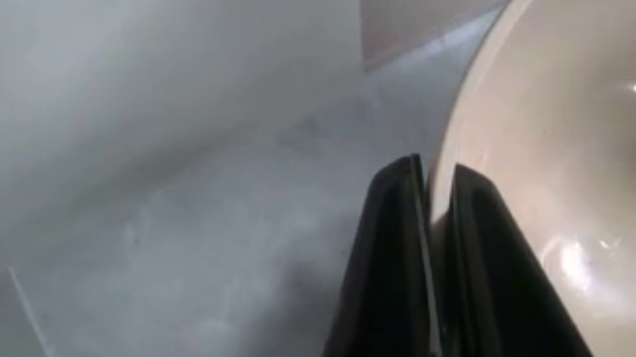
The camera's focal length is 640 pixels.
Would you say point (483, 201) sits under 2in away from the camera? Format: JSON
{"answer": false}
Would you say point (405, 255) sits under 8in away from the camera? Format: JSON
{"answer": true}
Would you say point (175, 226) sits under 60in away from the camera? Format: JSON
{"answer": true}
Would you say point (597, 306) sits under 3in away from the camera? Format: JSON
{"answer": false}
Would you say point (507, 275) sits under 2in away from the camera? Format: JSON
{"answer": false}
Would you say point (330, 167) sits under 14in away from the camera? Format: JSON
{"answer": false}
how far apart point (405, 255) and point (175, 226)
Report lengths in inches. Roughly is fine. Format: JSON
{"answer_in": 26}
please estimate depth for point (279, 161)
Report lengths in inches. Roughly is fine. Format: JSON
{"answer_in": 29}
